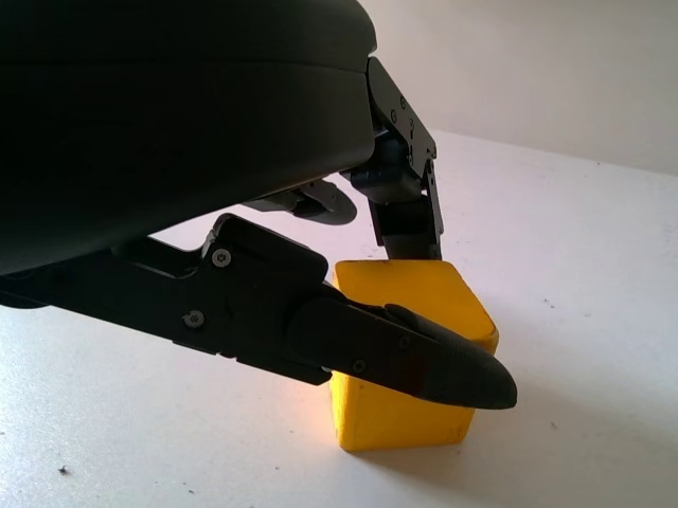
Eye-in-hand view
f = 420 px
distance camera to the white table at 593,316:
23.1cm
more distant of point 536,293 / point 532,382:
point 536,293
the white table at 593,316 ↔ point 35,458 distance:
26.7cm
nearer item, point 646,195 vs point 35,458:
point 35,458
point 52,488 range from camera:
13.7cm
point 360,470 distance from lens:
14.6cm
